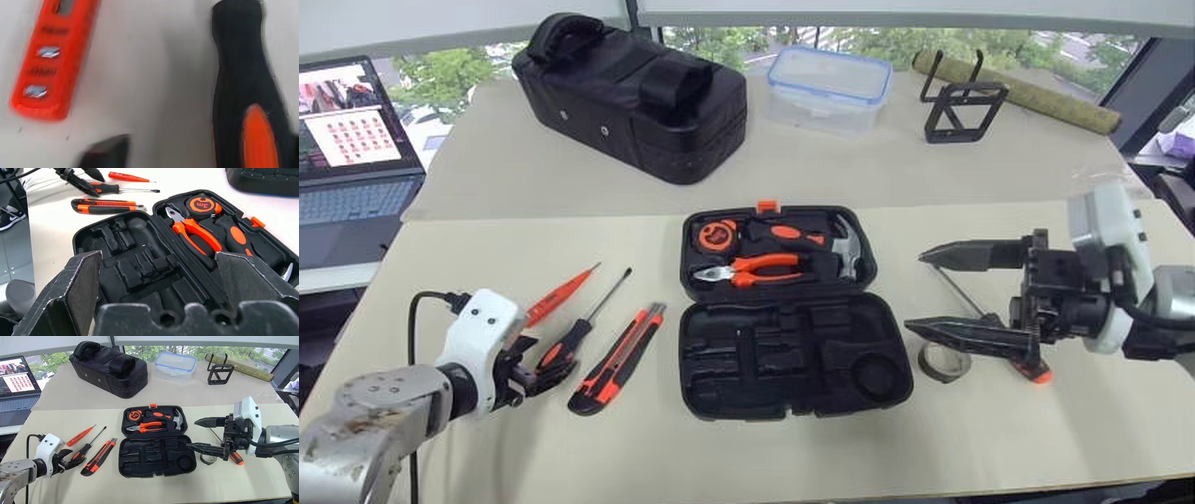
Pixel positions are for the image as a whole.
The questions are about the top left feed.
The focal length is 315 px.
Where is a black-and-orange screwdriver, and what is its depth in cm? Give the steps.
Pixel: (256, 153)
Edges: (213, 112), (283, 107)
Size in the image = √((283 - 213)² + (112 - 107)²) = 70 px
True size ≈ 2.0 cm
Depth = focal length × true size / size in the image = 315 × 2.0 / 70 = 9.0 cm
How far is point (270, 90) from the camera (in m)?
0.092
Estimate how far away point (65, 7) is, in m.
0.117
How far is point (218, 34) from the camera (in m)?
0.103
